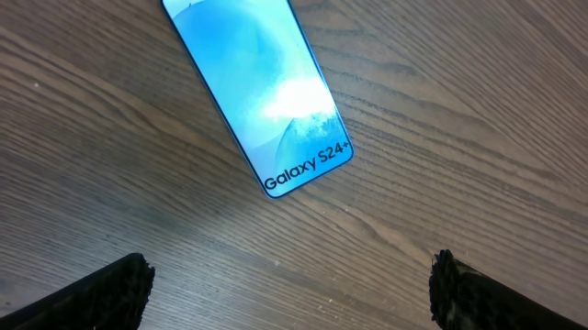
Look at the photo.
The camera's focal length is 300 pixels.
[INFO] side offset the phone at x=242, y=35: Left: 34 millimetres.
[INFO] axial distance tip to the phone at x=242, y=35: 140 millimetres.
[INFO] gripper-frame up/down to the phone at x=242, y=35: Up: 63 millimetres.
